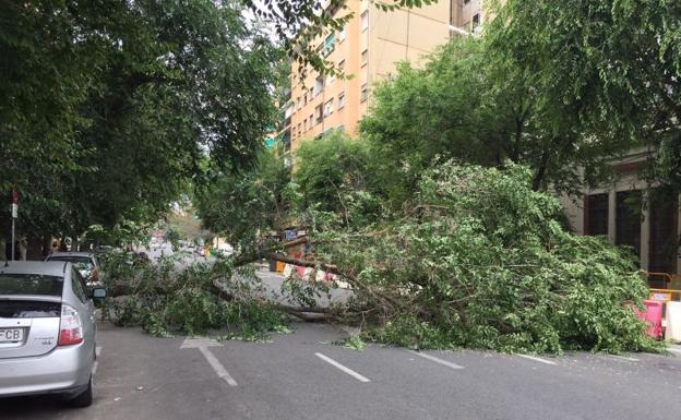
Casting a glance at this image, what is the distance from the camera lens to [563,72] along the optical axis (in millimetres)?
13539

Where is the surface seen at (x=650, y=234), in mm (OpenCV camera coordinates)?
(10759, 832, 21594)

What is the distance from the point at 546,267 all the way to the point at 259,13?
738 cm

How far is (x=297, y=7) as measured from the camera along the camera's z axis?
21.9 feet

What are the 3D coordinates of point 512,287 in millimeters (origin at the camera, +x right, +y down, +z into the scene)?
(3034, 1368, 11000)

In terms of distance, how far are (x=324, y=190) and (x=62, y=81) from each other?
24147mm

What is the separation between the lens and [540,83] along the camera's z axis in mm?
14789

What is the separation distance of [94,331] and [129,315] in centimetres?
588

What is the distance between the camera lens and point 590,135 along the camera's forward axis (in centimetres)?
1781

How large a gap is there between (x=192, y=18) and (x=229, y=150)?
3.80 m

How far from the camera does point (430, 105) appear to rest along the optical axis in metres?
19.8

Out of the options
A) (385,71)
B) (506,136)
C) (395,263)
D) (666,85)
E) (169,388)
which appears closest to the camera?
(169,388)

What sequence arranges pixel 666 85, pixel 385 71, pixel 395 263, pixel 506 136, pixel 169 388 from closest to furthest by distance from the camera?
1. pixel 169 388
2. pixel 395 263
3. pixel 666 85
4. pixel 506 136
5. pixel 385 71

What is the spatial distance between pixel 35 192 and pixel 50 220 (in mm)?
3717

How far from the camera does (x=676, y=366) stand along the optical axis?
9.69 meters

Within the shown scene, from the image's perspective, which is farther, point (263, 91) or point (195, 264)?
point (263, 91)

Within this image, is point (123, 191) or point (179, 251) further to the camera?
point (123, 191)

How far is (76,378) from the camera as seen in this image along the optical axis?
229 inches

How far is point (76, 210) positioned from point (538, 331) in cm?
1230

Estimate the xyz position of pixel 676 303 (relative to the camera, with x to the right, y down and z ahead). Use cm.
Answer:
(660, 184, 1225)

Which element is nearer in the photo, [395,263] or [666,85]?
[395,263]

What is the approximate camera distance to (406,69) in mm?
23969

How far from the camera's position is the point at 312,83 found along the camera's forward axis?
187 feet
